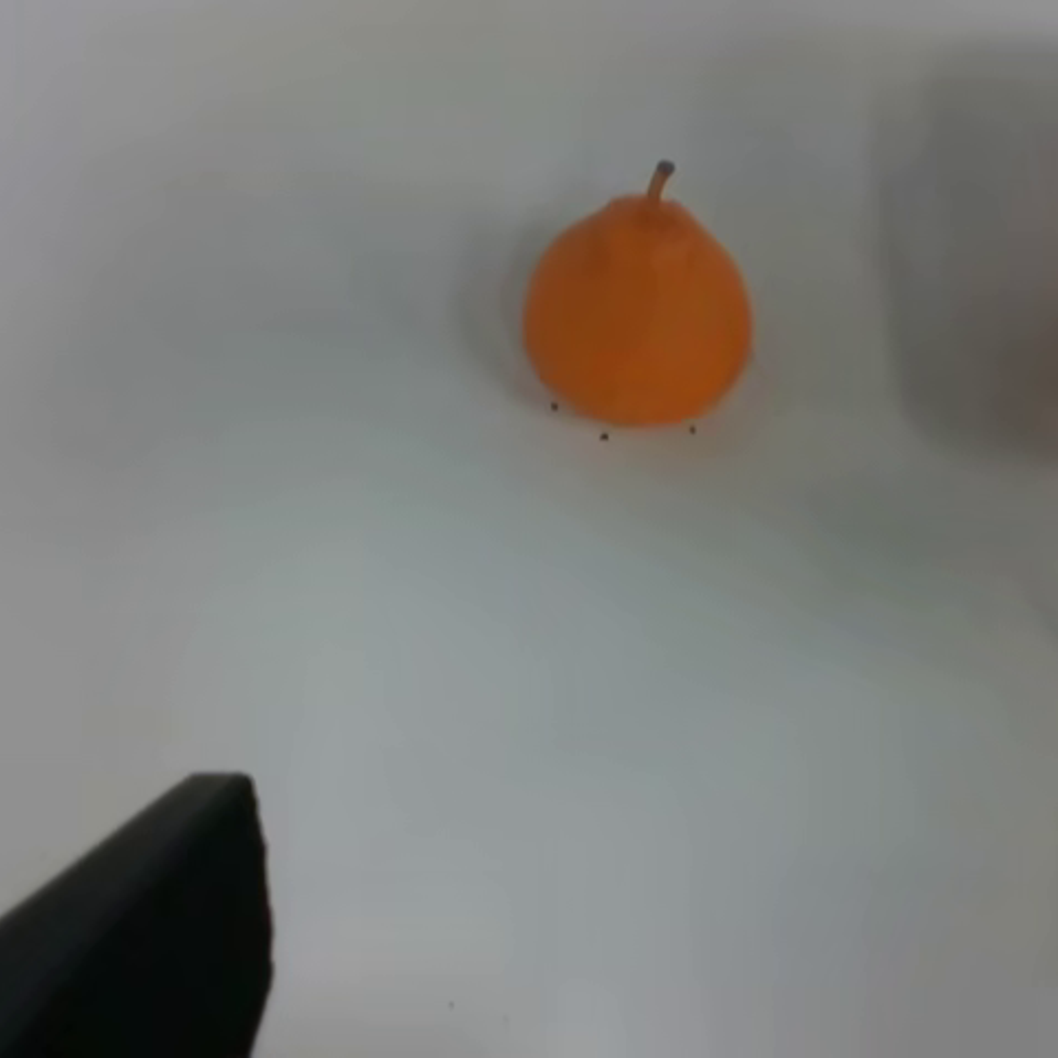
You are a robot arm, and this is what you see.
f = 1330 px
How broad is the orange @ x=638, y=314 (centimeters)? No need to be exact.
I'd say 8 cm.
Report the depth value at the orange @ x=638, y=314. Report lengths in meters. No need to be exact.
About 0.45 m.
